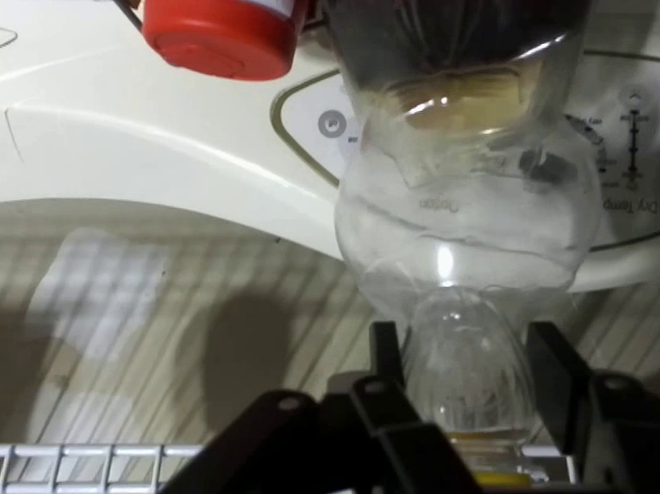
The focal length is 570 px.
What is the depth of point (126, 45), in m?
0.378
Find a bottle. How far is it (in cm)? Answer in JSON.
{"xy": [468, 214], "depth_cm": 18.0}
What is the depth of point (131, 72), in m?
0.378
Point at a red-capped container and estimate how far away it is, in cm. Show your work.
Pixel: (223, 37)
Edge pixels: (146, 40), (297, 40)
Size in the image = 297 − 146 = 151 px
True size ≈ 6.2 cm
Distance = focal length × true size ÷ size in the image = 570 × 6.2 ÷ 151 = 23.4 cm
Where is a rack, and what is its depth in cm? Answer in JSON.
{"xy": [77, 482], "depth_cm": 28.3}
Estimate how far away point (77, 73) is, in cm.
37.7
